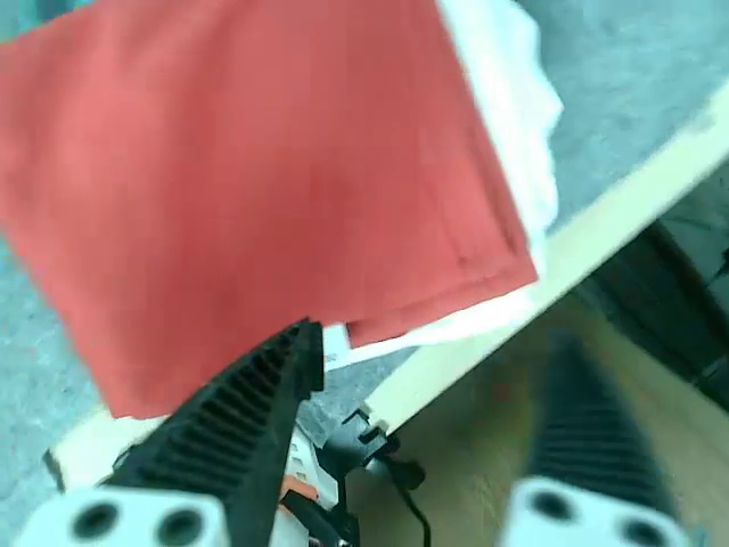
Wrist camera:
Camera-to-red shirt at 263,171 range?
Approximately 8.2 inches.

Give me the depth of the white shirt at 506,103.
It's roughly 8.2 inches from the lens.

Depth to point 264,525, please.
Maybe 3.7 inches.

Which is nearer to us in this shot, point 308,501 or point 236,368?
I'd say point 236,368.

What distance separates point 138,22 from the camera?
I'd estimate 7.4 inches.

